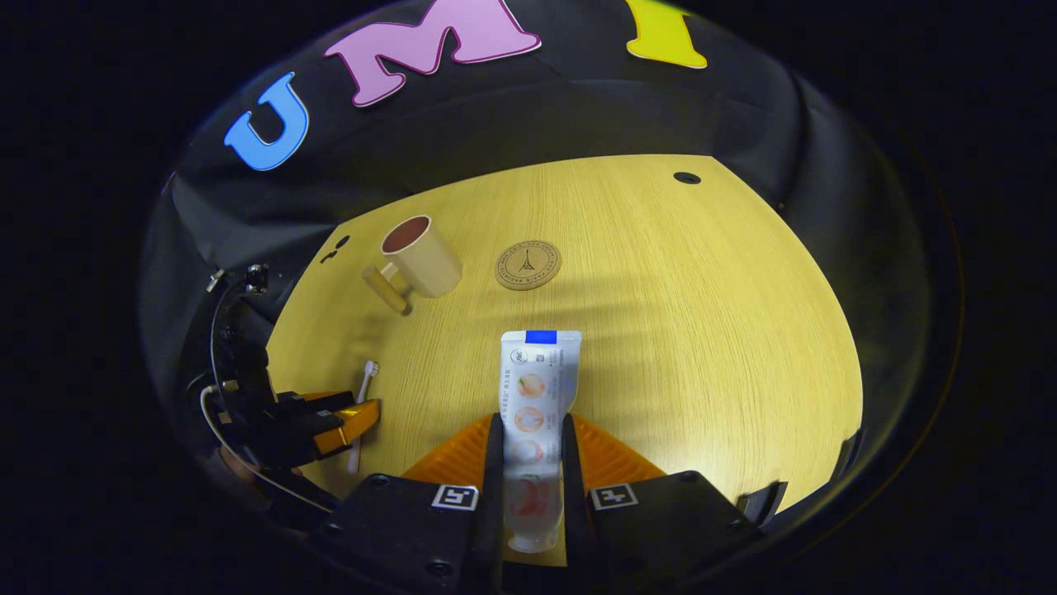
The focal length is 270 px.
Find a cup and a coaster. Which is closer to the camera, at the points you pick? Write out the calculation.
Cup: pixel (416, 250), depth ~ 28.9 cm
Coaster: pixel (530, 261), depth ~ 34.6 cm
Depths: 28.9 < 34.6
Answer: cup
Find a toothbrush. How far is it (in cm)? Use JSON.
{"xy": [372, 366], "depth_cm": 30.0}
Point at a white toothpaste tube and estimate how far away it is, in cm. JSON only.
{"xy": [541, 352], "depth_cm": 13.4}
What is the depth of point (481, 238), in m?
0.413
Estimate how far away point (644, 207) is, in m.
0.359
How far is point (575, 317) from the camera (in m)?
0.282
